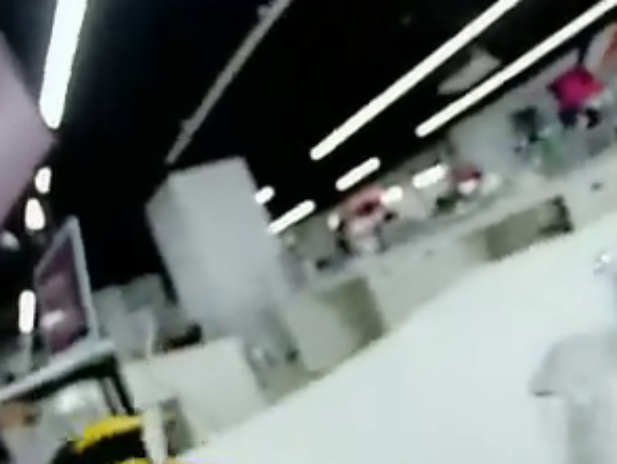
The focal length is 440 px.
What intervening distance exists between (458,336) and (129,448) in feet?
1.693

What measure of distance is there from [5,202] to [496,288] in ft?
3.196

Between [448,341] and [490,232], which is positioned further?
[490,232]

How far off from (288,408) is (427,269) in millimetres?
2300

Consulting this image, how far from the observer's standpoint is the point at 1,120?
0.693 m

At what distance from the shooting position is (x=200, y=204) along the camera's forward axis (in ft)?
14.442

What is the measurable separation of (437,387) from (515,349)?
9.8 centimetres

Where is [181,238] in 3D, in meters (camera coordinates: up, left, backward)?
(-0.060, 1.286, -4.408)

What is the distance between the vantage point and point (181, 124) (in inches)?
163.43

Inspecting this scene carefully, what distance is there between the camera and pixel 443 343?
23.67 inches

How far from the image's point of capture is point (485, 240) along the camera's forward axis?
2609 mm

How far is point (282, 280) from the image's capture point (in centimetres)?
433.7

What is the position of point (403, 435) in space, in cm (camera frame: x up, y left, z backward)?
(-17.8, -9.8, -37.4)

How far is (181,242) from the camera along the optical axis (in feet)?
14.489

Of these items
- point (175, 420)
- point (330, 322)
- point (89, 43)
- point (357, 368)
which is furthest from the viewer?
point (330, 322)

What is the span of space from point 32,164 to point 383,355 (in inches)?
26.99

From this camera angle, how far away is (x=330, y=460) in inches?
15.02

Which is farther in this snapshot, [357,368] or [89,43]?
[89,43]

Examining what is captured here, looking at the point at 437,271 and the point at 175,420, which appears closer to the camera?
the point at 175,420

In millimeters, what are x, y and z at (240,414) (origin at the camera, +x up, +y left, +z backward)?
(-873, 294, -2003)

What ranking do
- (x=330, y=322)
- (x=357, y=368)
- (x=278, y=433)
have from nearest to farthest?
(x=278, y=433), (x=357, y=368), (x=330, y=322)

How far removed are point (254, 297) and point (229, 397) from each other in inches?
85.48

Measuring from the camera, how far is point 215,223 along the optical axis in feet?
14.347
